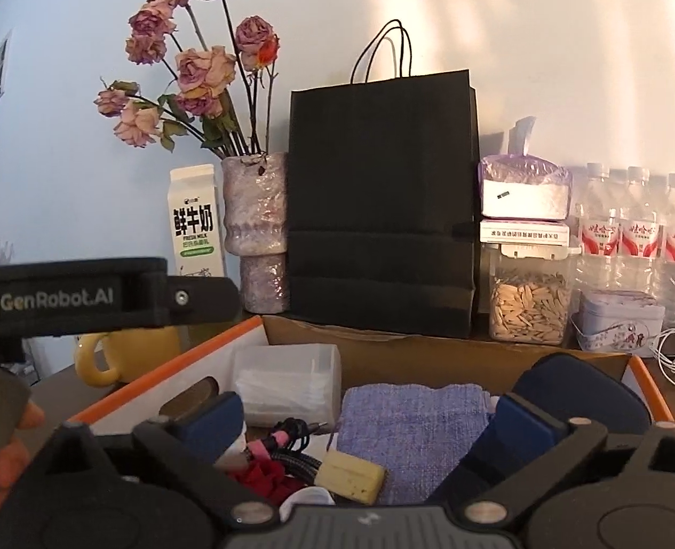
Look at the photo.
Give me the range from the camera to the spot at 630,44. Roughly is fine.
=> 384 millimeters.
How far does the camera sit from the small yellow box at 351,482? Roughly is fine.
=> 179 millimeters.
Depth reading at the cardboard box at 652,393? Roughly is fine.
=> 177 millimeters.
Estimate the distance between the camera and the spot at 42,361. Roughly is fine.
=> 1360 millimeters.
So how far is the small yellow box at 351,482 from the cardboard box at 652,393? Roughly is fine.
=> 189 millimeters.
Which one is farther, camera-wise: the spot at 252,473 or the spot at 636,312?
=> The spot at 636,312.
